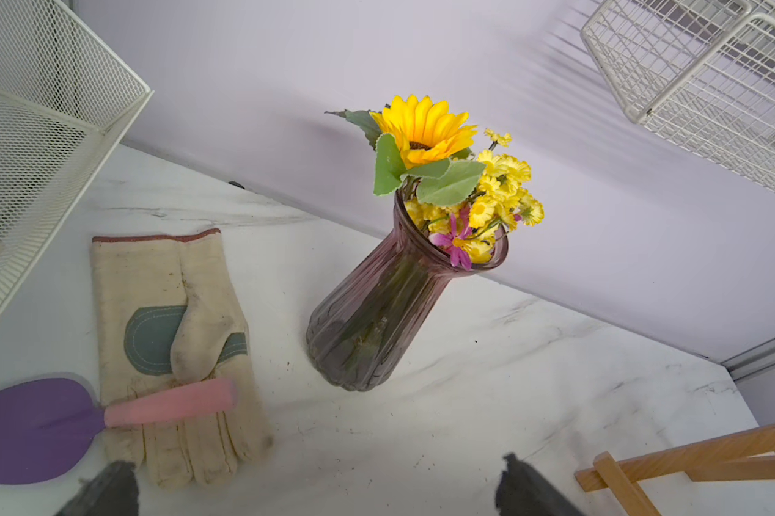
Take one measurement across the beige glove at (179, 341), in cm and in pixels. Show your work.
Actual size ~ 23.0 cm
Edges: (171, 236), (191, 478)
Apparent size = sqrt((191 - 171)**2 + (478 - 236)**2) = 243 px
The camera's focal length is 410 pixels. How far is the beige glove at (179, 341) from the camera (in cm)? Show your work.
Depth = focal length * actual size / apparent size = 410 * 23.0 / 243 = 38.8 cm
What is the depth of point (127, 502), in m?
0.090
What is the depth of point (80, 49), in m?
0.291
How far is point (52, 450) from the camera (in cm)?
30.9
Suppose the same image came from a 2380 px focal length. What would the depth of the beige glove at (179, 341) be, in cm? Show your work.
Depth = focal length * actual size / apparent size = 2380 * 23.0 / 243 = 225.3 cm
